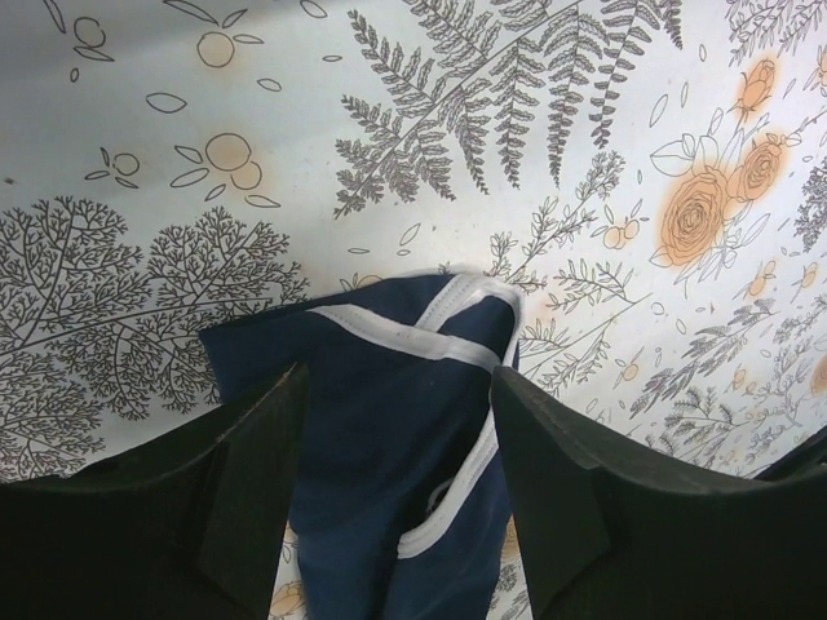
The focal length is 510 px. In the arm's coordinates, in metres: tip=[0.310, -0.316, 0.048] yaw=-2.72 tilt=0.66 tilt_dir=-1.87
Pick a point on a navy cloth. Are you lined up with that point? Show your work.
Navy cloth: at (394, 423)
Where the gripper would land if it went straight down: (375, 352)
Error right in the image ≈ 0.006 m
Error up in the image ≈ -0.028 m
Image right, in the arm's axes = (cos(yaw), sin(yaw)) = (cos(-2.72), sin(-2.72)) = (-0.912, -0.409)
Image up, in the arm's axes = (-sin(yaw), cos(yaw)) = (0.409, -0.912)
Move = error right * image right + error up * image up = 0.006 * (-0.912, -0.409) + (-0.028) * (0.409, -0.912) = (-0.017, 0.023) m
Target = tip + move = (0.310, -0.316) + (-0.017, 0.023) = (0.293, -0.293) m
Length of the move = sqrt((-0.017)^2 + 0.023^2) = 0.029 m
Lined up (within 0.02 m)? 0.029 >= 0.02, so no
